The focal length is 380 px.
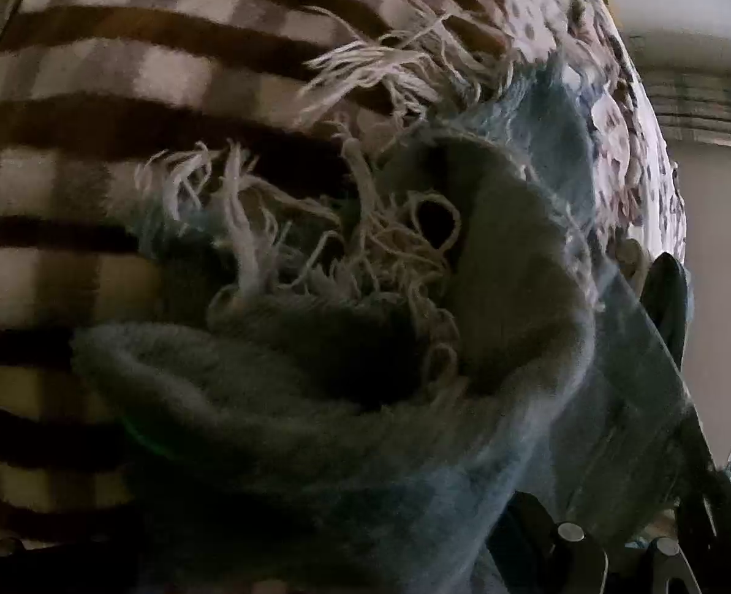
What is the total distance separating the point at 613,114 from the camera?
27.2cm

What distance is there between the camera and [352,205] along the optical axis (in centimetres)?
10.6

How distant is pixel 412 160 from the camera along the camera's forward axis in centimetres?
11.3

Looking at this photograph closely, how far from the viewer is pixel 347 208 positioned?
0.345 feet
